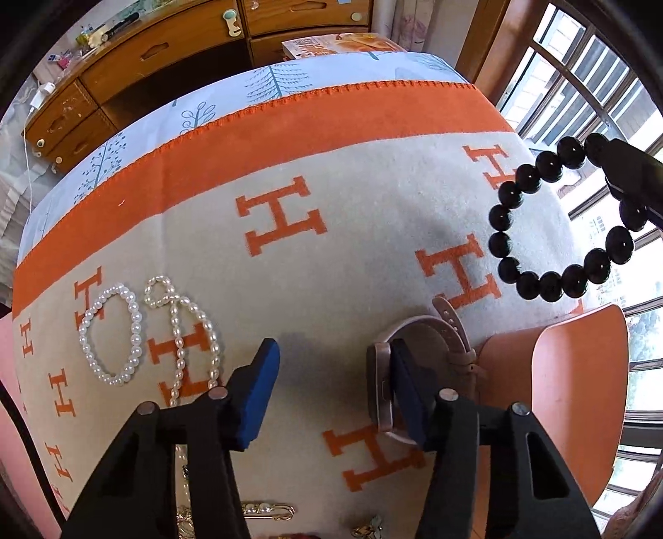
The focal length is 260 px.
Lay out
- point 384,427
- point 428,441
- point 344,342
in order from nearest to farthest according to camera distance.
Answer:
point 428,441 < point 384,427 < point 344,342

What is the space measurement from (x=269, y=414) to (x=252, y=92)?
256mm

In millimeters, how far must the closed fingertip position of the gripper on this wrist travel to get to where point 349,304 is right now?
25

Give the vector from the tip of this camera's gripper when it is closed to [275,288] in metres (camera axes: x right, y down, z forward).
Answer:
(-0.029, -0.031, 0.005)

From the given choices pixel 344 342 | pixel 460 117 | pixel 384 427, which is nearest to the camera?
pixel 384 427

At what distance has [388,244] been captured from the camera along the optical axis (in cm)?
14.1

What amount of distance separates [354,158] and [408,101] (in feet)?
0.30

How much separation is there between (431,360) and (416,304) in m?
0.03

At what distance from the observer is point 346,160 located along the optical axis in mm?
156

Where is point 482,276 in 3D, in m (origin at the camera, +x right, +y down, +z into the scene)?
(0.093, -0.003, 0.137)

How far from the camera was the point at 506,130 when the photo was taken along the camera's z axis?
0.17 m

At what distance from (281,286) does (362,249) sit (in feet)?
0.16

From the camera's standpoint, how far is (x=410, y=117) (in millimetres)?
168

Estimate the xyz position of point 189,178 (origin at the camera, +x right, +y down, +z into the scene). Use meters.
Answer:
(-0.103, -0.075, 0.155)

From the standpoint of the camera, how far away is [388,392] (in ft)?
0.34

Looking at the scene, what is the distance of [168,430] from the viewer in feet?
0.20

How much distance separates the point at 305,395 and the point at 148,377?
10.1 centimetres

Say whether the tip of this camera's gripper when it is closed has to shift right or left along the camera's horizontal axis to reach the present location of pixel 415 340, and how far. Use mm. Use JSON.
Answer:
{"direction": "right", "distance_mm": 46}

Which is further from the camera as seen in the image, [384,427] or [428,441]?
[384,427]

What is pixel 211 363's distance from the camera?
0.408 ft

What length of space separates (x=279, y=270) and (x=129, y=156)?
206mm

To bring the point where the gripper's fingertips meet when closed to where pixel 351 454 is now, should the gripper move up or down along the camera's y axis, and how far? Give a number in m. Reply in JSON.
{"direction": "down", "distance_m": 0.058}

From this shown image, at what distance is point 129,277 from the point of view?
0.14 meters

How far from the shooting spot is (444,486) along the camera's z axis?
0.04 m

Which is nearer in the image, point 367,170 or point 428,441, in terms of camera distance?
point 428,441

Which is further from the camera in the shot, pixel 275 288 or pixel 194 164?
pixel 194 164

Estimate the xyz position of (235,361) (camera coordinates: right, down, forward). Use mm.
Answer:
(-51, 43, 126)
